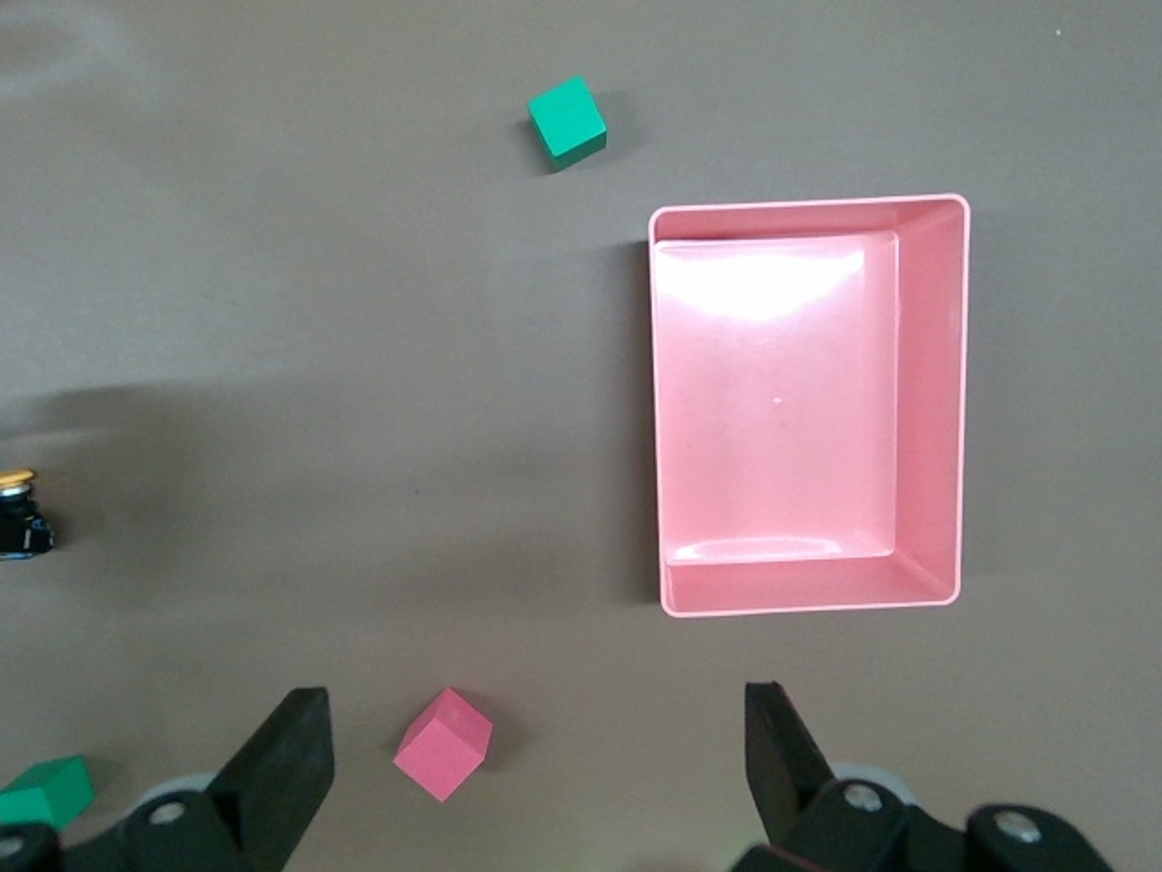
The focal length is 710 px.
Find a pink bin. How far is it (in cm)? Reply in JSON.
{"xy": [812, 318], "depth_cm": 62.7}
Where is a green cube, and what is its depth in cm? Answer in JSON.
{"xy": [567, 117], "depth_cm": 56.2}
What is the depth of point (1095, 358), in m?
0.63
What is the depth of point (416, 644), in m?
0.68
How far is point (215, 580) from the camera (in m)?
0.67
